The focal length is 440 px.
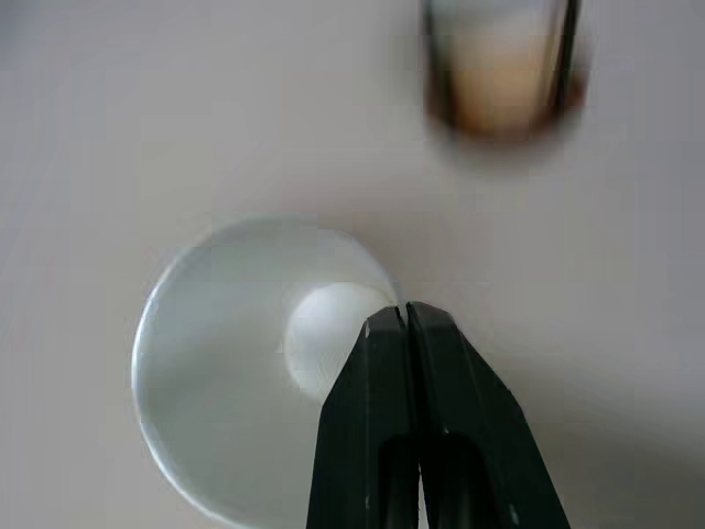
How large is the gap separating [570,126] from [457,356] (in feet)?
0.684

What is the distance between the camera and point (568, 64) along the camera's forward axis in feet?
0.772

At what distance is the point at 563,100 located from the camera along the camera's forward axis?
234 mm

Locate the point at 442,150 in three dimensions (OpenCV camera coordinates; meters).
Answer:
(0.052, -0.068, 0.252)

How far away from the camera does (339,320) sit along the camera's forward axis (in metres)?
0.152

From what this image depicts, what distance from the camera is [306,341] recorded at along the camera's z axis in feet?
0.509

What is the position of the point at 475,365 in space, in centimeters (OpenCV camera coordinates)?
(2.0, 1.6, 7.1)

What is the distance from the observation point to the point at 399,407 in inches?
2.53

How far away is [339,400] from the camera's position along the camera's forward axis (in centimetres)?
6.9

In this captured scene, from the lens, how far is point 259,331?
0.491ft

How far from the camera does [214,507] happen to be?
94 mm

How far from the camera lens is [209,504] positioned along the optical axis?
9.5 cm

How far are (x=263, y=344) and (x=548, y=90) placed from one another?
205 mm

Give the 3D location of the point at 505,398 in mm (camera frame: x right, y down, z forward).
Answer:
(23, 20, 67)

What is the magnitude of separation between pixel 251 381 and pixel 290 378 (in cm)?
1.5
